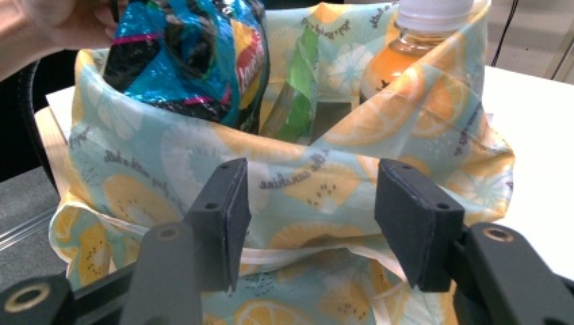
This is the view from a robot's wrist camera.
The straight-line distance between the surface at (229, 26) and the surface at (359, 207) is 10.3 centimeters.
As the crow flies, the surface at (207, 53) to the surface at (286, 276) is 10.7 centimeters.
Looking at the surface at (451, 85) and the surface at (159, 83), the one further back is the surface at (159, 83).
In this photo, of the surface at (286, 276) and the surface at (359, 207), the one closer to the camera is the surface at (359, 207).
